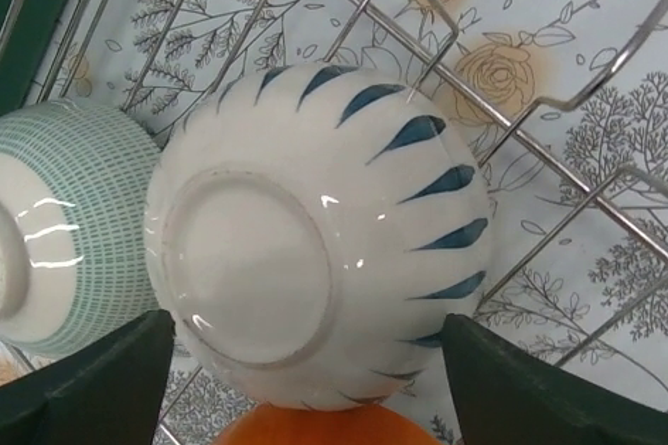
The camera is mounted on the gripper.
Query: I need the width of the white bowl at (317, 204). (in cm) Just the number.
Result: 9.7
